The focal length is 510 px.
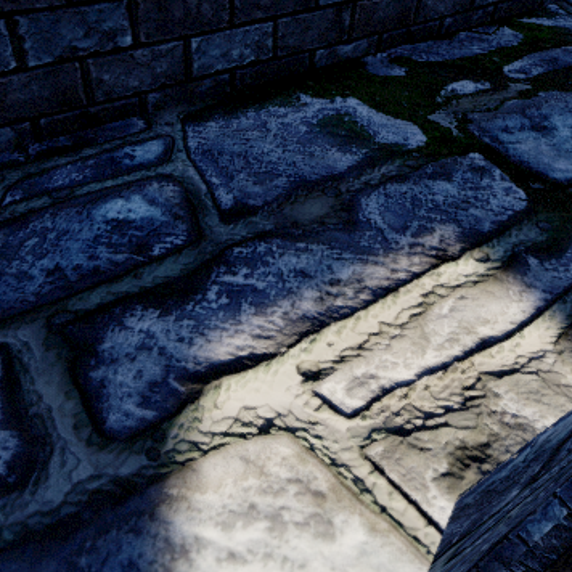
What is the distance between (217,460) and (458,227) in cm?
89

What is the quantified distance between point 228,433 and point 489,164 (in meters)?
1.19

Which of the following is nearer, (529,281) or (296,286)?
(296,286)

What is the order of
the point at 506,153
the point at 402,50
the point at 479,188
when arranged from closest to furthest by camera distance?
the point at 479,188 < the point at 506,153 < the point at 402,50

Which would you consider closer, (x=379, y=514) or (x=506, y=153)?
(x=379, y=514)

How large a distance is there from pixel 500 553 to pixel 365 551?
2.59 meters

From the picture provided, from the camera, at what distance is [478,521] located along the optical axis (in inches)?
54.9

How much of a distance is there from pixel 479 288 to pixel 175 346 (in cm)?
69

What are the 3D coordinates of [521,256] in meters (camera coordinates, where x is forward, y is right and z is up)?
(1.33, 0.55, 0.07)

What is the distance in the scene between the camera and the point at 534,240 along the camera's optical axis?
1.38 metres

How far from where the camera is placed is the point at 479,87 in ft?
6.72

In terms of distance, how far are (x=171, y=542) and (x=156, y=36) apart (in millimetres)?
1477

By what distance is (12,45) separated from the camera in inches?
52.8

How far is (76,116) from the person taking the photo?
1.58 m

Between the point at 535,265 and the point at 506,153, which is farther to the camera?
the point at 506,153

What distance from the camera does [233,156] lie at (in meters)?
1.57

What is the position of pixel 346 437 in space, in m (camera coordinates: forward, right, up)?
(0.92, 0.10, -0.26)

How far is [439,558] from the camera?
1438 mm

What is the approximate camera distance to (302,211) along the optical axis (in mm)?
1394

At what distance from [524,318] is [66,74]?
1406 mm

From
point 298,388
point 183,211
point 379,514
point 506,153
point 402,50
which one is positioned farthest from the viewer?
point 402,50

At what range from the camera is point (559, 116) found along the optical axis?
6.25ft

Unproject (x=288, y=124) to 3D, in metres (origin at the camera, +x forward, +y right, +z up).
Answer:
(1.75, 0.00, 0.55)
